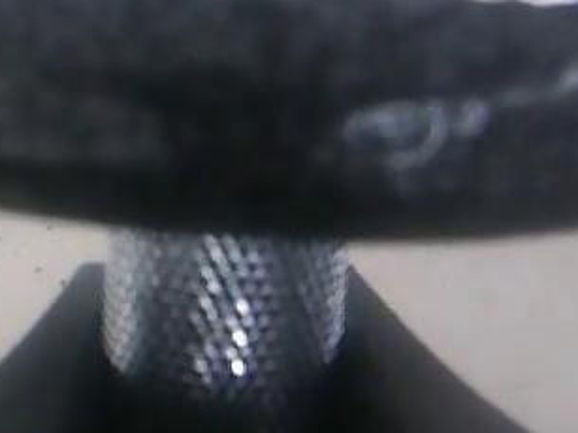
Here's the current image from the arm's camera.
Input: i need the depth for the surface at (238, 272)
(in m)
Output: Depth: 0.094 m.
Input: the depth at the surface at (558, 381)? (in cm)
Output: Close to 24.1 cm.
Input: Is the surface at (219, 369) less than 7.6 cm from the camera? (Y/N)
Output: N
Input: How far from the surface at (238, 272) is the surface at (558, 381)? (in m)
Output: It comes to 0.167 m.
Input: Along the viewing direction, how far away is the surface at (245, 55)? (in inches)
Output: It's roughly 2.9 in from the lens.
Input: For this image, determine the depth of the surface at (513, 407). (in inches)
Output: Close to 9.4 in.
